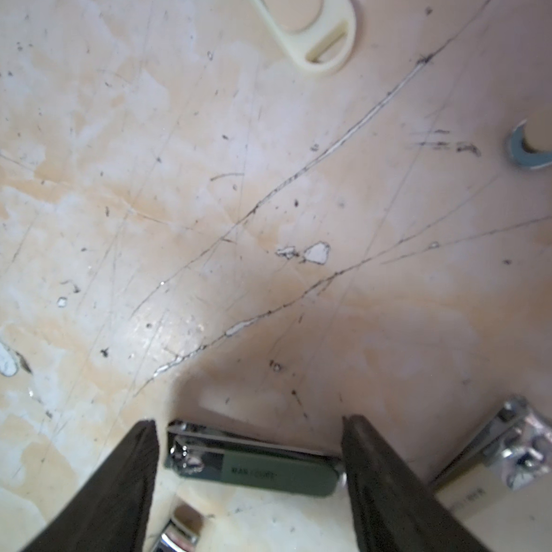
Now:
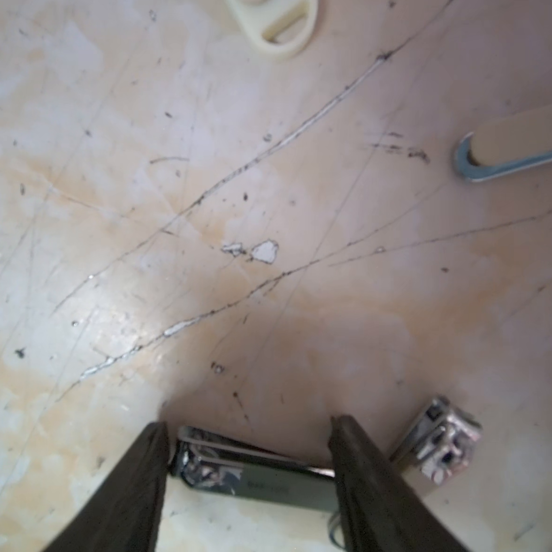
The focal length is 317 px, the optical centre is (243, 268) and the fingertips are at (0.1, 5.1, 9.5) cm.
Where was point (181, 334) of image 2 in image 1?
[241, 334]
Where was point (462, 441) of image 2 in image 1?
[542, 445]
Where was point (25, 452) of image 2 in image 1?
[108, 443]
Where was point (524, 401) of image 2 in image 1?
out of view
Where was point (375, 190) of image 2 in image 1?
[425, 187]
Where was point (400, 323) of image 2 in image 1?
[461, 319]
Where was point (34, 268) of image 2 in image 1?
[116, 278]
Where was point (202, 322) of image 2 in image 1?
[260, 322]
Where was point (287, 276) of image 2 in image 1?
[339, 276]
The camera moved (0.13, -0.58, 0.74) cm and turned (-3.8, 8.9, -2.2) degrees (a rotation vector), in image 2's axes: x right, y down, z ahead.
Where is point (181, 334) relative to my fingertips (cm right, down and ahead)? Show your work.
In image 1: (241, 334)
Lens distortion: small
With the camera's turn undone = (241, 334) rotated by (3.8, -8.9, 2.2) degrees = (189, 312)
Shift in y = 312 - 334 = -22 px
Pixels from centre = 312 - 268 = 44 px
Depth = (focal length * move down - pixels from centre * move ahead) / shift = (317 * (-0.58) - 44 * 0.74) / (-22) = (-183.86 - 32.56) / (-22) = -216.42 / (-22) = 9.8 cm
Right of the camera ~ -1.9 cm
Down from the camera ~ 1.9 cm
From the fingertips = (right, down, depth) - fingertips = (-1.9, 1.9, 9.8) - (0.1, 5.1, 9.5) = (-2.0, -3.2, 0.3) cm
Between the fingers? no
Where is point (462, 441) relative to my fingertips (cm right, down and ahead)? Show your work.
In image 1: (542, 445)
Lens distortion: small
With the camera's turn undone = (542, 445) rotated by (3.8, -8.9, 2.2) degrees = (448, 409)
Shift in y = 409 - 441 = -32 px
Pixels from centre = 409 - 268 = 141 px
Depth = (focal length * move down - pixels from centre * move ahead) / shift = (317 * (-0.58) - 141 * 0.74) / (-32) = (-183.86 - 104.34) / (-32) = -288.2 / (-32) = 9.0 cm
Right of the camera ~ 6.2 cm
Down from the camera ~ 4.6 cm
From the fingertips = (right, down, depth) - fingertips = (6.2, 4.6, 9.0) - (0.1, 5.1, 9.5) = (6.1, -0.5, -0.5) cm
Between the fingers? no
